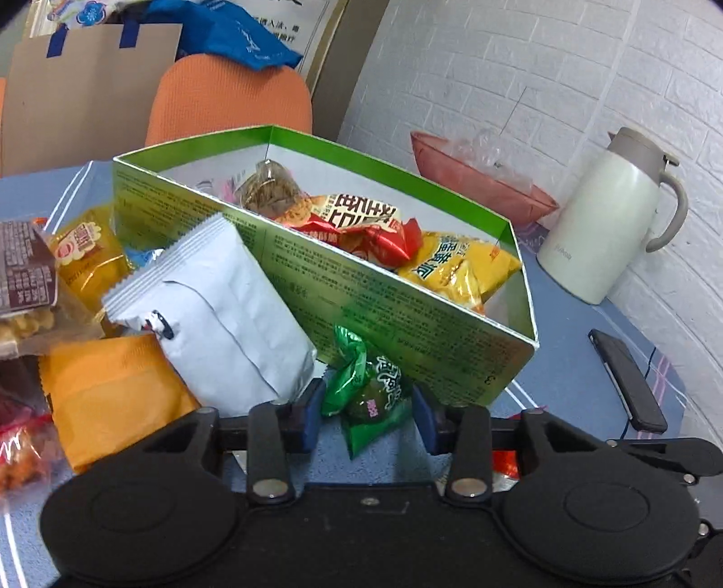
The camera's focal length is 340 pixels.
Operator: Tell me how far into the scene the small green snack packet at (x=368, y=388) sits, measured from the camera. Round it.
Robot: About 14 centimetres.
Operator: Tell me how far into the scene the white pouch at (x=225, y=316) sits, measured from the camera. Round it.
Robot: About 11 centimetres.
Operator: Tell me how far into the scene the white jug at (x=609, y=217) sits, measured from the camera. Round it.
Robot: About 34 centimetres.
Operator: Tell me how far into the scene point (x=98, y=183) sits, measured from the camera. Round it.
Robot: About 24 centimetres.
